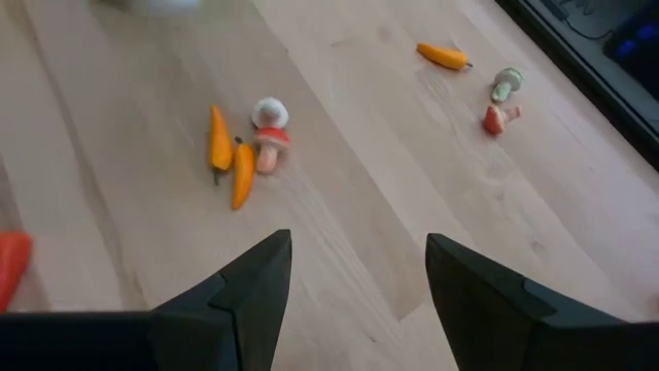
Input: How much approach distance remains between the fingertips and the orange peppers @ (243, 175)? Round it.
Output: Something like 14 cm.
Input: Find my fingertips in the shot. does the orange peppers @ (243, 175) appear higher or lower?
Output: In the shot, the orange peppers @ (243, 175) appears higher than the fingertips.
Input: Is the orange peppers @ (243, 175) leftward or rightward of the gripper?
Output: I'd say left.
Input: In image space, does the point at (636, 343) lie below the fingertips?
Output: Yes.
